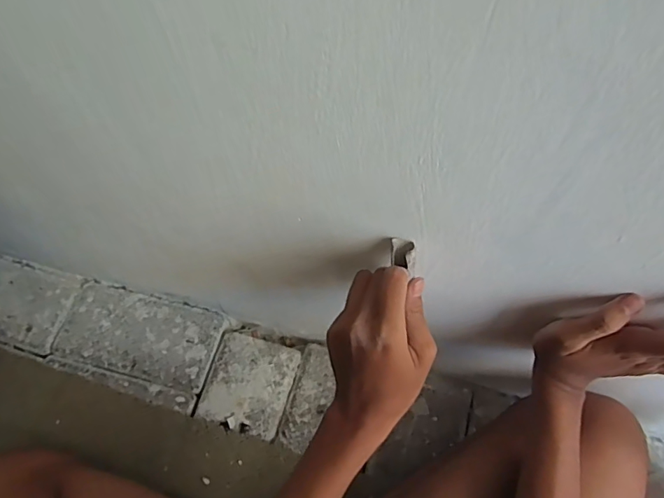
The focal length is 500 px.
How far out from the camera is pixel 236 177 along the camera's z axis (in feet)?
1.23

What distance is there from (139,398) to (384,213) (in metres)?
0.44

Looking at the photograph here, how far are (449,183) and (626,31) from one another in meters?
0.12

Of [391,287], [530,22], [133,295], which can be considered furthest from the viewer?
[133,295]

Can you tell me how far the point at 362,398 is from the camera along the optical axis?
375mm

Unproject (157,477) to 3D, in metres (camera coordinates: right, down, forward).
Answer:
(-0.199, 0.262, 0.557)

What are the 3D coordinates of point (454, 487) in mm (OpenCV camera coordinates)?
(113, 219, 435)

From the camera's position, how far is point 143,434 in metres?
0.59

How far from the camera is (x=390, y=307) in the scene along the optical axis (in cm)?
35.7

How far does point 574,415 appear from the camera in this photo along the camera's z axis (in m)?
0.40

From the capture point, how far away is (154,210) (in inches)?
18.52

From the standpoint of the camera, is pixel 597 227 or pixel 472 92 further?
pixel 597 227

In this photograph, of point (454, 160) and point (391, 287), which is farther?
point (391, 287)

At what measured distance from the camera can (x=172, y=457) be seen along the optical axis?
571mm

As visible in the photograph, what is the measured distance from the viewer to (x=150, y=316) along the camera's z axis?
0.67 m

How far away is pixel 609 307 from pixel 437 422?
29.7 cm

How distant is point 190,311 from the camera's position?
0.67 meters

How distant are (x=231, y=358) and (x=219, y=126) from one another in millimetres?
378

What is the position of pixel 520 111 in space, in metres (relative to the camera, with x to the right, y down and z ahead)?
(0.091, -0.065, 0.243)

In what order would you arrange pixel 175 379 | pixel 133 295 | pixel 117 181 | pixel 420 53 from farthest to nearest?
pixel 133 295 > pixel 175 379 > pixel 117 181 > pixel 420 53

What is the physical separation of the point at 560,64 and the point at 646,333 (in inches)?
8.41

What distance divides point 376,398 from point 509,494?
0.497 ft

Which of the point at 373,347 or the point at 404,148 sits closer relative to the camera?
the point at 404,148
